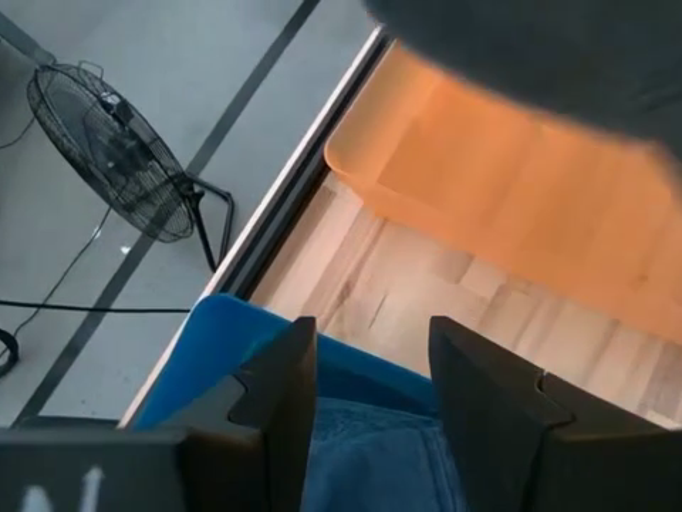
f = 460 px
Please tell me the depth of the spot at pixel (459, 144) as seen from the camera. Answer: approximately 35 centimeters
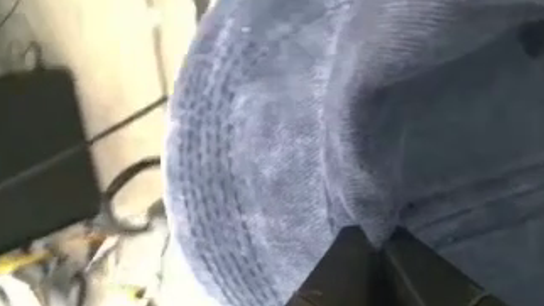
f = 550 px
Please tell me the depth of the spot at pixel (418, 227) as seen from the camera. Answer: approximately 12 centimeters
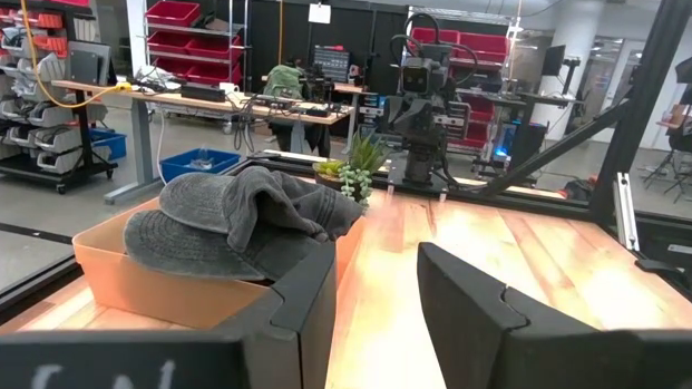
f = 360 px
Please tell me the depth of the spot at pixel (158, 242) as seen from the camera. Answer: approximately 31 centimeters
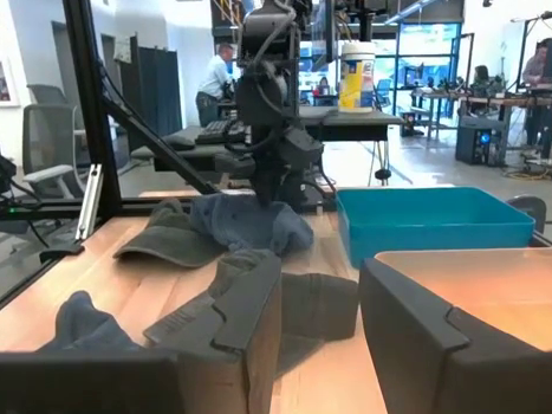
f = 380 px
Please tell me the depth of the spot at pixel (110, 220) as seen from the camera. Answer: approximately 75 centimeters
